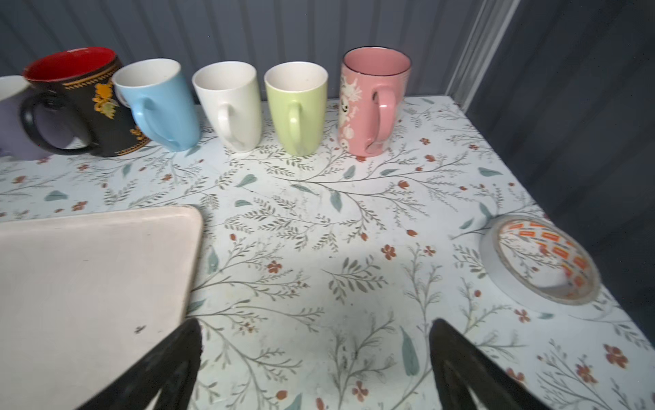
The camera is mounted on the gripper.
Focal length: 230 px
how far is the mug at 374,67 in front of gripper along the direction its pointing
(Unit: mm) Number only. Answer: 302
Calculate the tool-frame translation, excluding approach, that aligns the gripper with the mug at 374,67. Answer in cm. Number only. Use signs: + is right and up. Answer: +7.6, +10.0
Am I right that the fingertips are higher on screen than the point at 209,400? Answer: yes
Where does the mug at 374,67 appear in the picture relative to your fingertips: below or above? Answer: above
